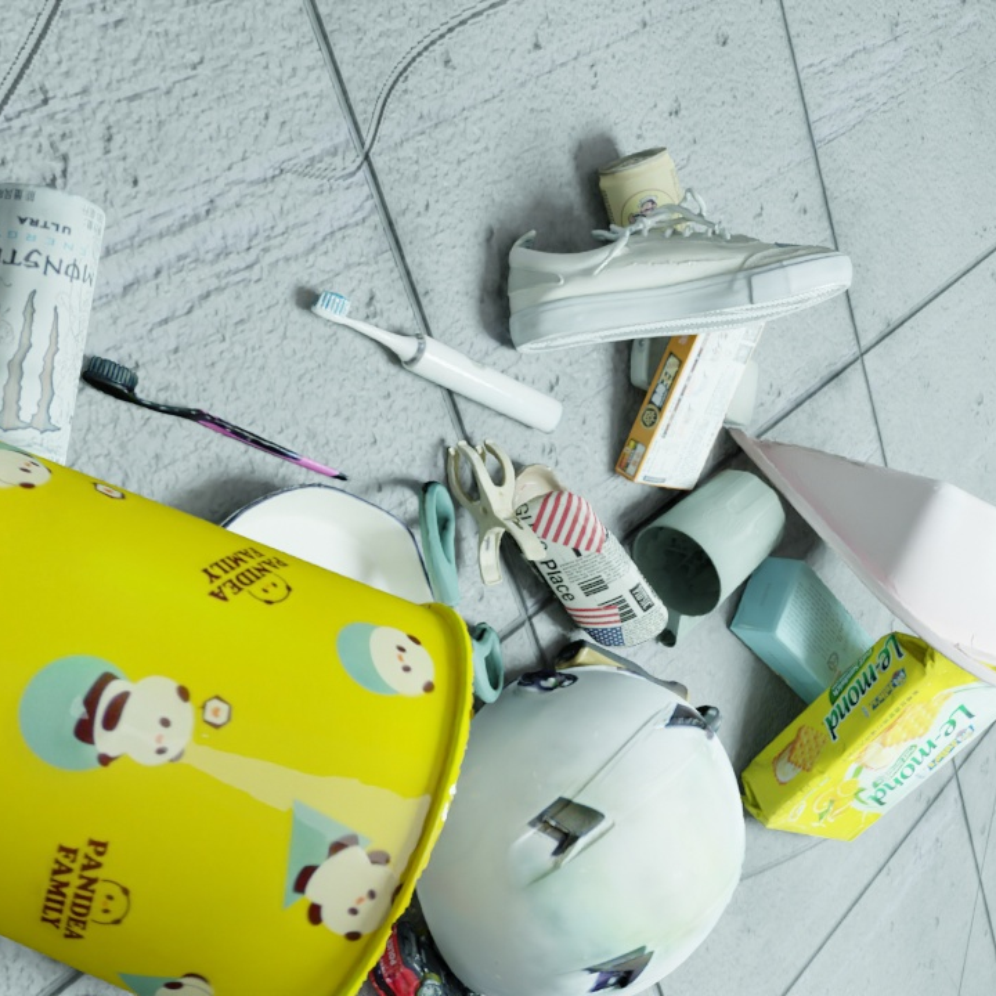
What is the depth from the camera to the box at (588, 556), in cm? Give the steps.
Edge pixels: (516, 475), (643, 643)
Actual span across the line of sight ~ 15.3 cm
Span in the image = sqrt((643 - 516)**2 + (643 - 475)**2) = 211 px
Focal length ~ 1270 px
Depth = focal length * actual span / span in the image = 1270 * 15.3 / 211 = 92.1 cm
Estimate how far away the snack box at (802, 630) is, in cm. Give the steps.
Edge pixels: (750, 575), (847, 672)
Actual span across the line of sight ~ 12.4 cm
Span in the image = sqrt((847 - 750)**2 + (672 - 575)**2) = 137 px
Depth = focal length * actual span / span in the image = 1270 * 12.4 / 137 = 114.9 cm
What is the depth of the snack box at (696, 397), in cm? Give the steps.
Edge pixels: (716, 331), (652, 486)
Actual span across the line of sight ~ 13.1 cm
Span in the image = sqrt((716 - 652)**2 + (486 - 331)**2) = 168 px
Depth = focal length * actual span / span in the image = 1270 * 13.1 / 168 = 99.0 cm
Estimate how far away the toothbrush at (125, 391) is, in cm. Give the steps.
Edge pixels: (87, 355), (343, 480)
Actual span across the line of sight ~ 16.9 cm
Span in the image = sqrt((343 - 87)**2 + (480 - 355)**2) = 285 px
Depth = focal length * actual span / span in the image = 1270 * 16.9 / 285 = 75.3 cm
